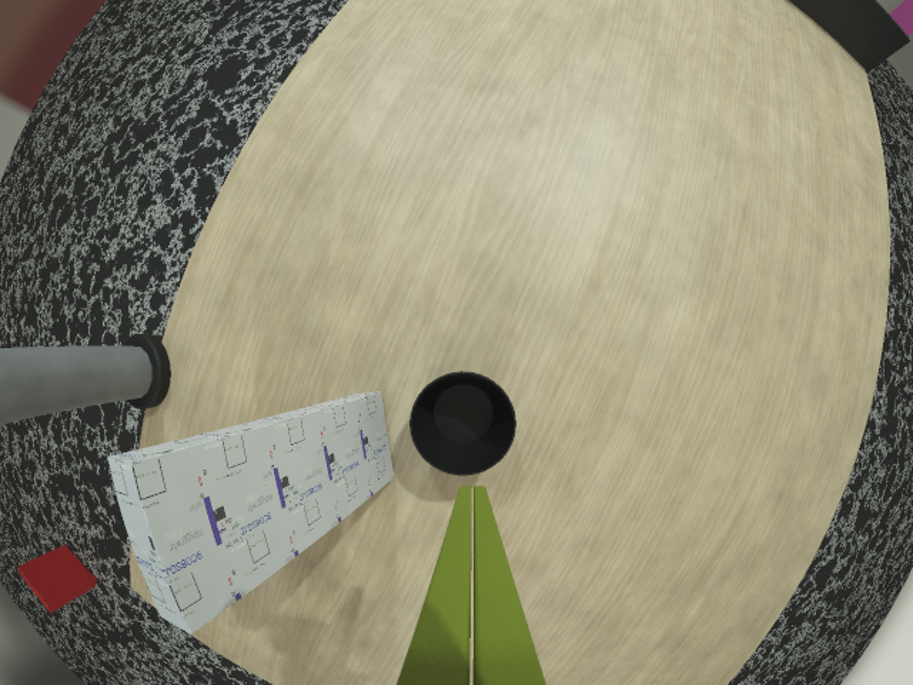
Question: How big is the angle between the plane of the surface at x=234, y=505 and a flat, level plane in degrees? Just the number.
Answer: 78

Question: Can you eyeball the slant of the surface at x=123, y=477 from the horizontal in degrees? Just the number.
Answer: 12

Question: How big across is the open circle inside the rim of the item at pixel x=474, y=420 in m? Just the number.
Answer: 0.08

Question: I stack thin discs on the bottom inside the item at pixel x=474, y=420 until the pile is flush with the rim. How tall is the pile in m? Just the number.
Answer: 0.05

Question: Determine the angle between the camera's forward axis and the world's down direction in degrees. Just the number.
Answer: 2

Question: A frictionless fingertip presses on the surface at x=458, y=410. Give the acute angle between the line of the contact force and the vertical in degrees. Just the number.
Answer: 0

